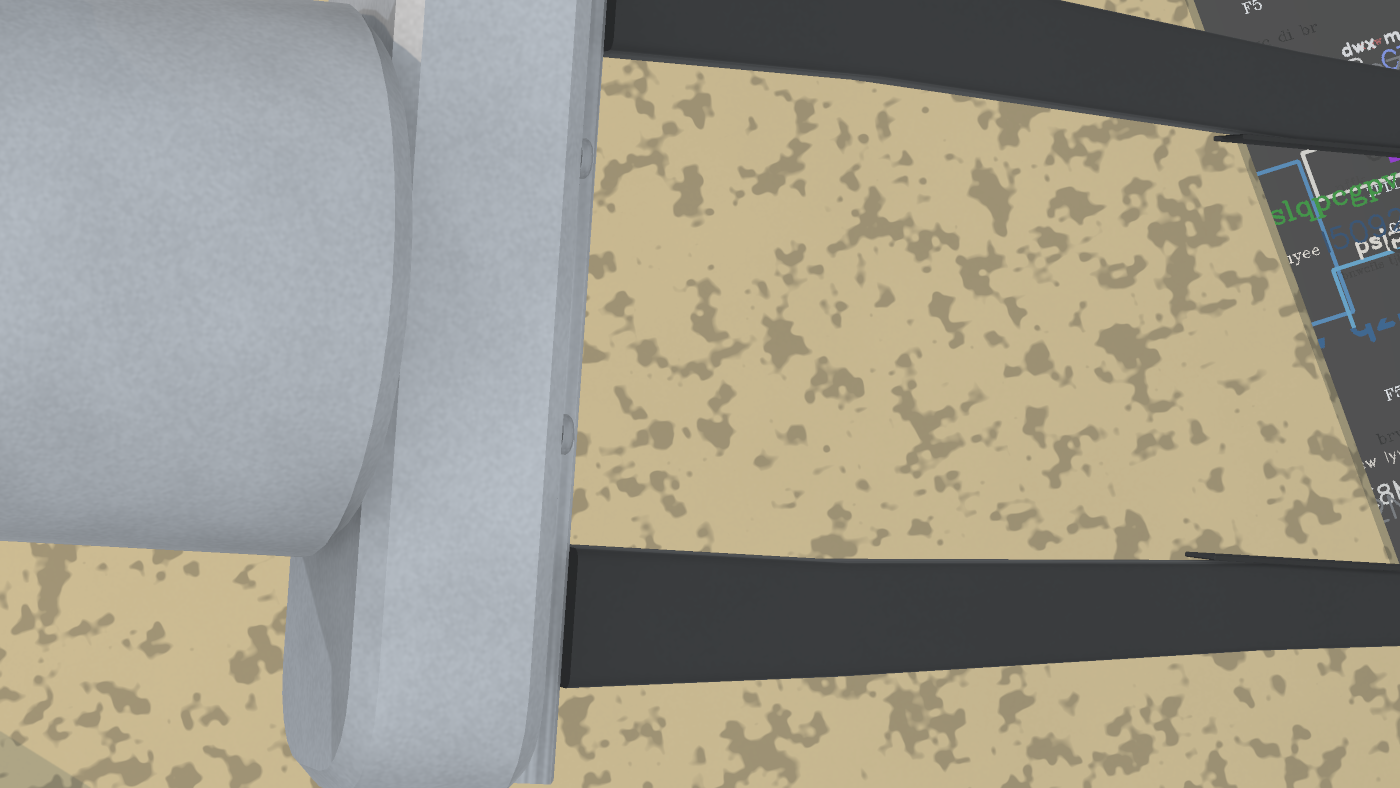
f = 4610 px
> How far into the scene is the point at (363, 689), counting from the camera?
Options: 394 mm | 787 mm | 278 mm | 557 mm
557 mm
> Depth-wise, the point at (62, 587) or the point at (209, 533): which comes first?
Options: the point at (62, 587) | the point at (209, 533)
the point at (209, 533)
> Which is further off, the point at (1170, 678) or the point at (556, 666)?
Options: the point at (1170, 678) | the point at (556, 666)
the point at (1170, 678)
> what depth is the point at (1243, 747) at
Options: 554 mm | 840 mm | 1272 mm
840 mm
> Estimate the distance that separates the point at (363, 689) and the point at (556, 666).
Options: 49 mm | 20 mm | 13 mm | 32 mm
32 mm
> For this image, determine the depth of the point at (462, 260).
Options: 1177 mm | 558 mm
558 mm
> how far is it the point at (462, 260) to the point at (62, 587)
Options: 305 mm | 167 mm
305 mm
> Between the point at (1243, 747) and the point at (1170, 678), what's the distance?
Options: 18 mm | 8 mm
18 mm
